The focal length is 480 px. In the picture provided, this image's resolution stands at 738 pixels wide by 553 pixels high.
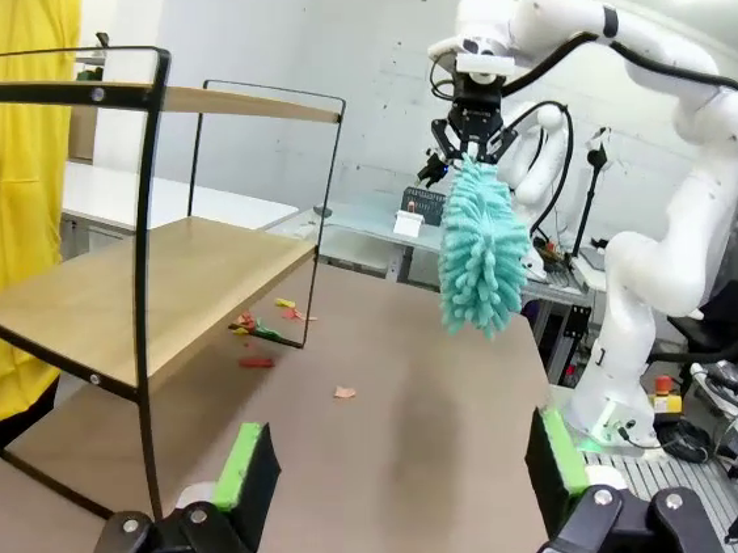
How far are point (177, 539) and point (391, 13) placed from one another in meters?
3.739

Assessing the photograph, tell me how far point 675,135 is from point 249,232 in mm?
3752

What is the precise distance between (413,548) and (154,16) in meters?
2.052

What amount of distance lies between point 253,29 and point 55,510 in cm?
278.5

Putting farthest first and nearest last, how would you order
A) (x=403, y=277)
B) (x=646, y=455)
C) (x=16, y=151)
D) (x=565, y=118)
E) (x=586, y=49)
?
(x=586, y=49) → (x=403, y=277) → (x=565, y=118) → (x=646, y=455) → (x=16, y=151)

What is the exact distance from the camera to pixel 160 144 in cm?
195.3

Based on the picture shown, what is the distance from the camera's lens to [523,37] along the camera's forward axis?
2.028 feet

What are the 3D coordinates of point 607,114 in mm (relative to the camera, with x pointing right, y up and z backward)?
(1818, 1237, -3168)

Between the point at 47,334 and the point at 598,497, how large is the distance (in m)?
0.350

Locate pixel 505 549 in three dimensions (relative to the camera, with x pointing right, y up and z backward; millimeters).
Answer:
(130, -259, -388)

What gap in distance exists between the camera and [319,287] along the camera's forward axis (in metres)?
0.940

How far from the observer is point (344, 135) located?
3518mm

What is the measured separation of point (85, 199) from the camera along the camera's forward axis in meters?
1.312

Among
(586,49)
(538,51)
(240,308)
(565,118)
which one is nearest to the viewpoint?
(240,308)

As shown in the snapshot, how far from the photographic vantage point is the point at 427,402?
0.619 metres

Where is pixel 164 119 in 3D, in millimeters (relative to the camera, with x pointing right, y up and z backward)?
(-919, 708, -1927)

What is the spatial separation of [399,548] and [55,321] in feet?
1.137

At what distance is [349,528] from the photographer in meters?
0.389

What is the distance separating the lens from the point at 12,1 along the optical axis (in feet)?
1.359

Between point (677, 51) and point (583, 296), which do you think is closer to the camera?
point (677, 51)

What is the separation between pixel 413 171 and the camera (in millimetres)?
3528

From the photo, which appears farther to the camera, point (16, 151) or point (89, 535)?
point (16, 151)

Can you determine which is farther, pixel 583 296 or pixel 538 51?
pixel 583 296
